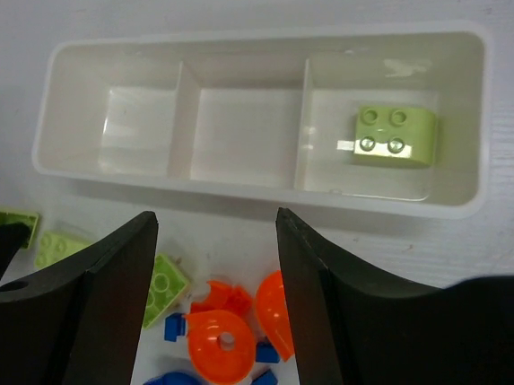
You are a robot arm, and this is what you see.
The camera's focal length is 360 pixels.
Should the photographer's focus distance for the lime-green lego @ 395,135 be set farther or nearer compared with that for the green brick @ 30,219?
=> nearer
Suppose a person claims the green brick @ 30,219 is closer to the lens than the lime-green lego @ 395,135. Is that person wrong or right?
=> wrong
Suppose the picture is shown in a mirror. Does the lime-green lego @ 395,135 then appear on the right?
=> no
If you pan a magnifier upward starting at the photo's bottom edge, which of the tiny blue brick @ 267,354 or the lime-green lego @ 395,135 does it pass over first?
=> the tiny blue brick
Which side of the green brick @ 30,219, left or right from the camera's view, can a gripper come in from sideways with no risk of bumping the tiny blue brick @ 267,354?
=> left
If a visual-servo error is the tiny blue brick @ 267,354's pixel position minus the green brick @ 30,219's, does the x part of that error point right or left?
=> right
